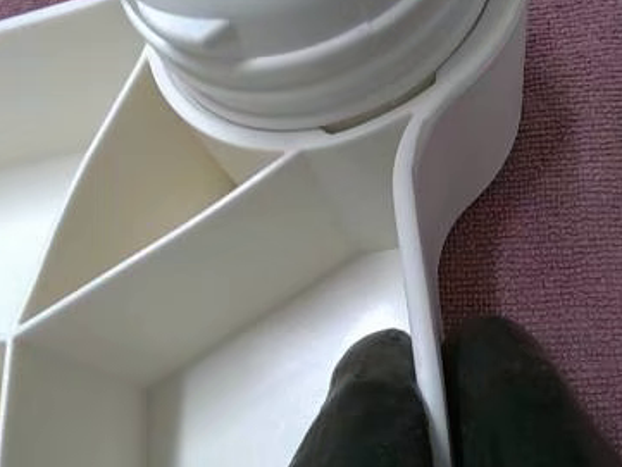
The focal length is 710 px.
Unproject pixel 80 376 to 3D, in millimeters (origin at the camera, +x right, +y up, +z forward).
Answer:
(-42, -26, 130)

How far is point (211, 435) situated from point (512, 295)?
0.201 feet

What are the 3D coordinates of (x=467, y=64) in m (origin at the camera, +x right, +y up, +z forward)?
(0.021, 0.022, 0.094)

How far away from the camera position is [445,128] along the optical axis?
9.7cm

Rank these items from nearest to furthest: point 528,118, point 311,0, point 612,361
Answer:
point 311,0 → point 612,361 → point 528,118

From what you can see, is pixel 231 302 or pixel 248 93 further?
pixel 231 302

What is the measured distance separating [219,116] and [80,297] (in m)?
0.038

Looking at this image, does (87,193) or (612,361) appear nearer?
(612,361)

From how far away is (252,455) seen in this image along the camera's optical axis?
0.410ft

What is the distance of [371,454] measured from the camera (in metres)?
0.062

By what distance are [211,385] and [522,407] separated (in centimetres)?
8.1

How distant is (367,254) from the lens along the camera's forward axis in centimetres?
12.5

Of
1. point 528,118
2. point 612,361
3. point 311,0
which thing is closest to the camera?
point 311,0

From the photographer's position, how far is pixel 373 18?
0.280 ft

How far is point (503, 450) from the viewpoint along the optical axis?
0.201 feet

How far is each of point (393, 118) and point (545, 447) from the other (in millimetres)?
51

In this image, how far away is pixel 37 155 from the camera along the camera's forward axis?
17.9 centimetres

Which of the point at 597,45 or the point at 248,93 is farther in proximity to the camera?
the point at 597,45

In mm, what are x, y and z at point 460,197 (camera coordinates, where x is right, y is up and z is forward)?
(25, 6, 114)

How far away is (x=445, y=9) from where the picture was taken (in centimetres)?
8.9

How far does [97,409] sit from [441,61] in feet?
0.288

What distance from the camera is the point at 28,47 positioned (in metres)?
0.153
